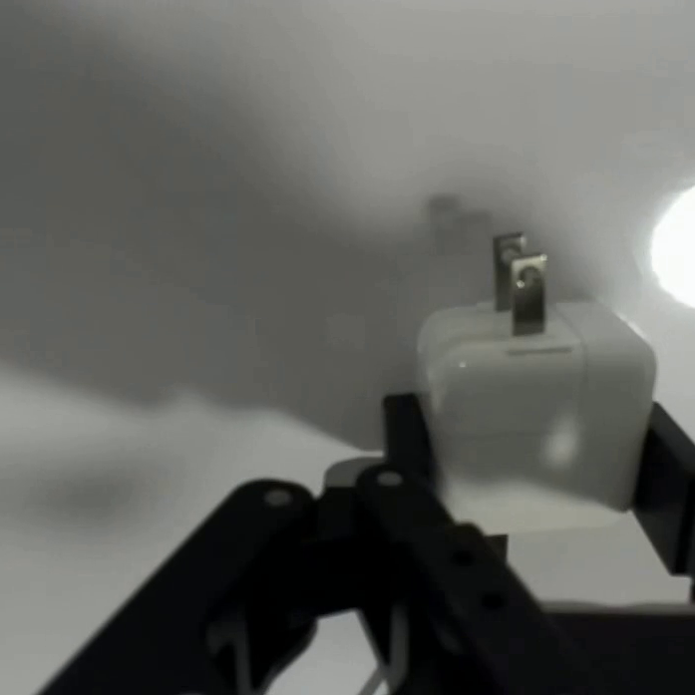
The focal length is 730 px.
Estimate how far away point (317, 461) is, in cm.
18.2
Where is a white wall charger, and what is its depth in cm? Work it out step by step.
Position in the image: (536, 409)
Edge pixels: (418, 384), (653, 384)
Size in the image = 653 - 418 = 235 px
Physical size ~ 4.5 cm
Distance = focal length * physical size / size in the image = 730 * 4.5 / 235 = 14.0 cm
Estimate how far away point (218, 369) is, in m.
0.169
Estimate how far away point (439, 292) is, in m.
0.167
